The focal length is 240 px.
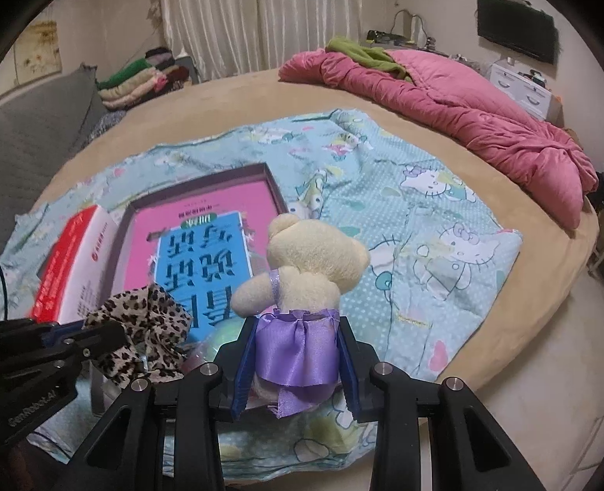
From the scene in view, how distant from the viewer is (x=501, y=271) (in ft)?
0.643

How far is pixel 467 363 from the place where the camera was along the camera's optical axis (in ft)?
0.560

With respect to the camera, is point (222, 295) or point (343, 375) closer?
point (343, 375)

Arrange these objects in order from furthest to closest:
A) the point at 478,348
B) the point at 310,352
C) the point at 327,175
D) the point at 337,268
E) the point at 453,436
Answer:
the point at 327,175, the point at 478,348, the point at 337,268, the point at 310,352, the point at 453,436

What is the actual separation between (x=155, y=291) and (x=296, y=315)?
0.126m

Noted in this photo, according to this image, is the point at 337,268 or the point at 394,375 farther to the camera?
the point at 337,268

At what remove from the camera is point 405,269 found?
230 millimetres

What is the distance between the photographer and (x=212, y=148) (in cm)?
47.1

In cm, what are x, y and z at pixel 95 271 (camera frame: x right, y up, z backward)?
(-23.3, -2.5, -19.6)

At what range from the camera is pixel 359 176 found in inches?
13.50

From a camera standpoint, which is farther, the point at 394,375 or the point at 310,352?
the point at 310,352

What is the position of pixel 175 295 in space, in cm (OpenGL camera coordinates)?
(-13.3, -5.1, -22.4)

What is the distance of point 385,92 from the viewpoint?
1.949 feet

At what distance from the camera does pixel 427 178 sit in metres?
0.336

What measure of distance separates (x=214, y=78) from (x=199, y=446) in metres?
2.931

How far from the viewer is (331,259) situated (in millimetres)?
124

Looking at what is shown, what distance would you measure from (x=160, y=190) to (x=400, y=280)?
0.347 meters

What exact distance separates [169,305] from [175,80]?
7.418 feet

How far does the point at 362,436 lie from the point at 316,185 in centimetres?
27.8

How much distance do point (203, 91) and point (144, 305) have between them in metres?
1.325

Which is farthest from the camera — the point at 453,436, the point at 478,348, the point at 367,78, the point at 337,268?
the point at 367,78

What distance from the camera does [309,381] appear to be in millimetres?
87

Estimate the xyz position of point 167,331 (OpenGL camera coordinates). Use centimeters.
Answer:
(-9.6, -6.0, -14.4)
